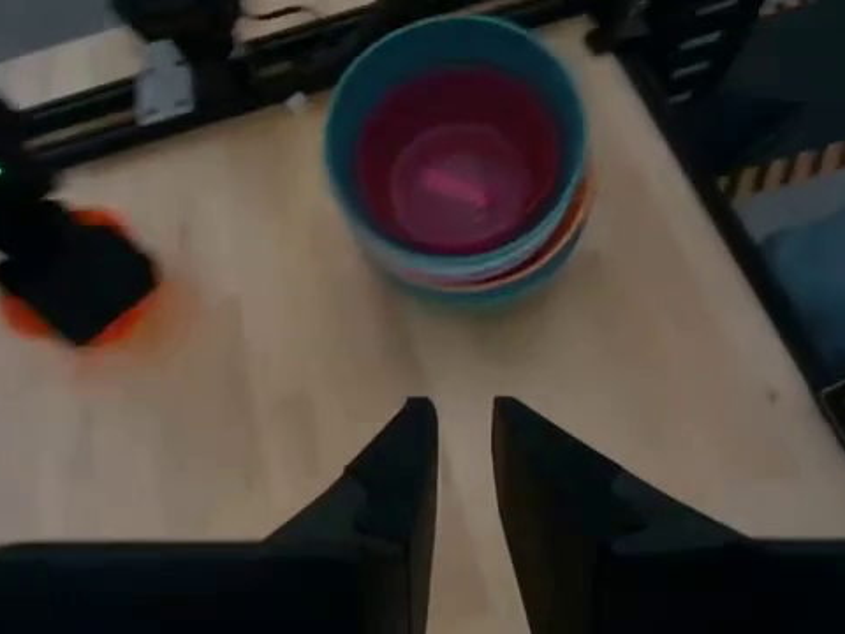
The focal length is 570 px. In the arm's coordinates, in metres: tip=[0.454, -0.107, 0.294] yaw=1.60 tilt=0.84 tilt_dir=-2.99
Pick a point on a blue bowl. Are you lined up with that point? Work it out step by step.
Blue bowl: pixel (442, 43)
Going straight down, the gripper lands at: (496, 562)
Gap right in the picture ~ -0.012 m
Gap up in the picture ~ 0.291 m
Picture right, in the arm's axes = (cos(yaw), sin(yaw)) = (cos(1.60), sin(1.60)) = (-0.029, 1.000)
Picture up, in the arm's axes = (-sin(yaw), cos(yaw)) = (-1.000, -0.029)
Move = gap right * picture right + gap up * picture up = -0.012 * (-0.029, 1.000) + 0.291 * (-1.000, -0.029) = (-0.291, -0.020) m
New position = tip + move = (0.454, -0.107) + (-0.291, -0.020) = (0.163, -0.127) m
Distance to move = sqrt((-0.291)**2 + (-0.020)**2) = 0.292 m
Lined up (within 0.02 m)? 0.292 >= 0.02, so no
